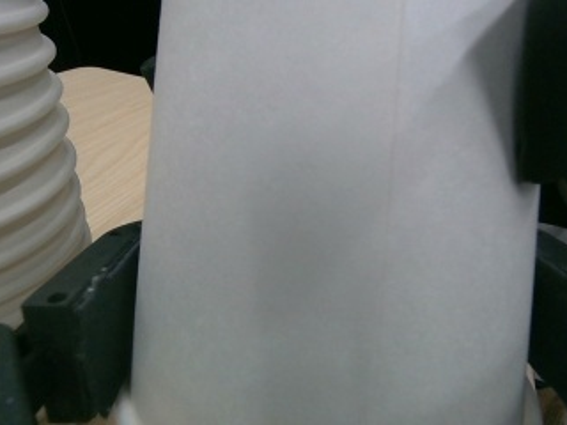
Prompt: how far past the point at (119, 234) is the point at (22, 291), depth-wise
[A] 2.2 centimeters
[B] 3.5 centimeters
Response: B

Prompt: how far past the point at (357, 319) is the point at (6, 291), depth-wise
[A] 2.4 centimeters
[B] 5.2 centimeters
Response: B

Prompt: How far does the point at (163, 211) lie from the point of view of this shot?
[A] 13.8 centimeters
[B] 3.8 centimeters
[C] 26.4 centimeters
[D] 7.2 centimeters
Response: D

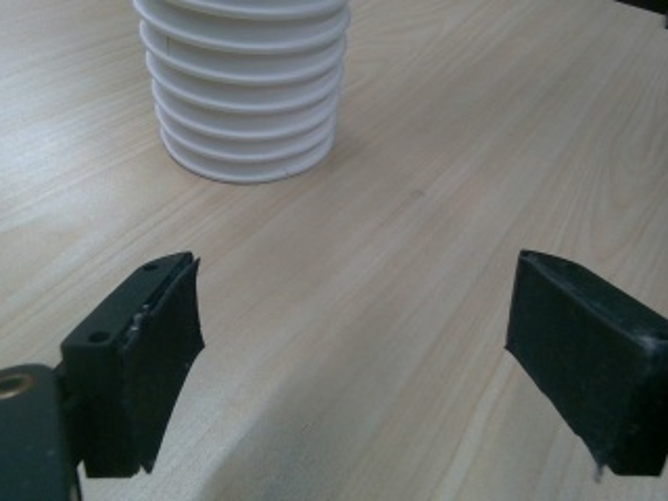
Prompt: how far past the point at (385, 347) is the point at (525, 170), depth-wise
[A] 8.3 centimeters
[B] 3.9 centimeters
[C] 1.8 centimeters
Response: A

Prompt: how far past the point at (282, 132) is the point at (11, 28), depth-wise
[A] 3.0 centimeters
[B] 1.8 centimeters
[C] 8.6 centimeters
[D] 5.1 centimeters
Response: C

Prompt: How far does the point at (243, 403) lie from the point of view of this shot?
[A] 20.1 centimeters
[B] 13.9 centimeters
Response: B

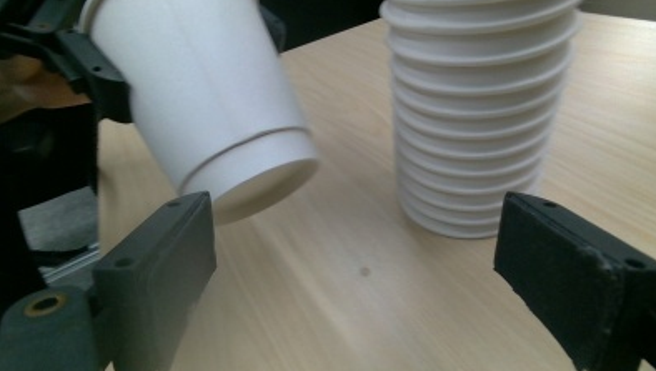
Prompt: how far past the point at (418, 40) is the point at (268, 306), depth-wise
[A] 4.5 centimeters
[B] 3.2 centimeters
Response: A

Prompt: How far does the point at (475, 316) lie from the point of view of this shot?
[A] 18.0 centimeters
[B] 10.2 centimeters
Response: A

